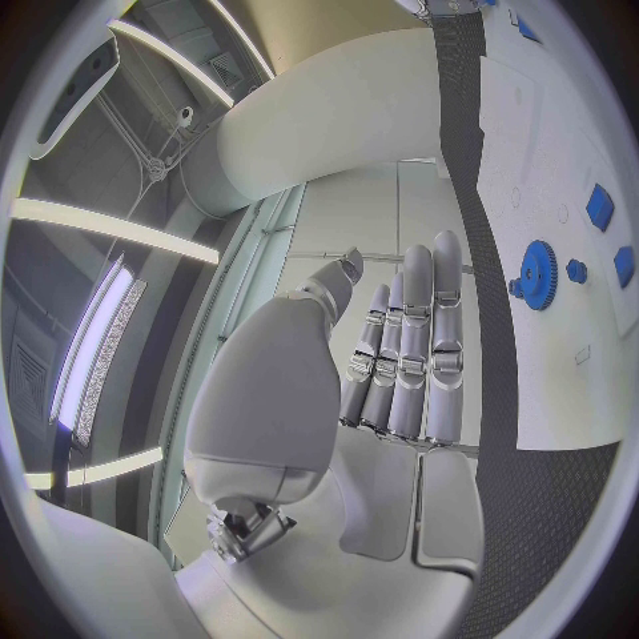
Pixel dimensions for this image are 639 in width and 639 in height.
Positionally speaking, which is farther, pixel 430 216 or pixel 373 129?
pixel 430 216

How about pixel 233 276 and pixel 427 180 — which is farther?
pixel 233 276

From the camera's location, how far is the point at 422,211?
1170 millimetres

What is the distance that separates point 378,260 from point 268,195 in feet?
3.751

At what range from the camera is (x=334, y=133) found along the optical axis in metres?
1.002

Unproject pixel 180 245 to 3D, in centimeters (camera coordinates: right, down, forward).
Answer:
(-102.2, -44.2, 103.3)

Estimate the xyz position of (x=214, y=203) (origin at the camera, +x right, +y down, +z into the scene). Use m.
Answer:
(-1.130, -1.009, 1.569)

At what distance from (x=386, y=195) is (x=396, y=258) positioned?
1.889 feet

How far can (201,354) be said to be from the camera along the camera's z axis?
144.4cm

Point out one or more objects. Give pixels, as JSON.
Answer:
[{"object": "blue gear", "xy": [537, 273]}]

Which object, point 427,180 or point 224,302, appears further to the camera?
point 224,302

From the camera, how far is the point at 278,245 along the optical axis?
1.922 meters

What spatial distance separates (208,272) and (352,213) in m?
1.427

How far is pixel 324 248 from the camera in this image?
4.426 feet

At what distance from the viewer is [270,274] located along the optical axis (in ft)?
5.898

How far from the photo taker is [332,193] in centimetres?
156.9

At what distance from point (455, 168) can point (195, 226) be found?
7.138ft

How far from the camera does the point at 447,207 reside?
1.109m
